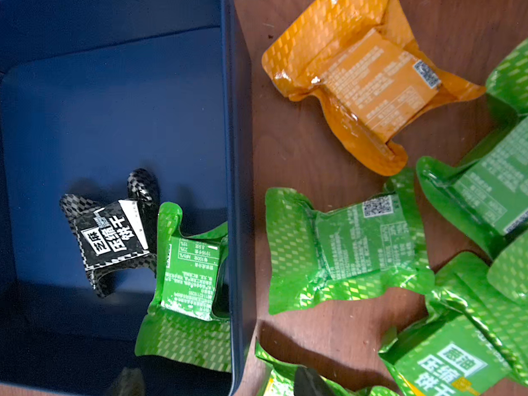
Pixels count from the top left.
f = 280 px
1. If a vertical line through the gripper splits the frame and I delete the piece lacking the black cookie packet located at (112, 231), is it the left or right piece that gets deleted?
right
2. If you push the black cookie packet located at (112, 231) sideways from its left side, as seen from the camera, does it move toward the gripper or away from the gripper?
toward the gripper
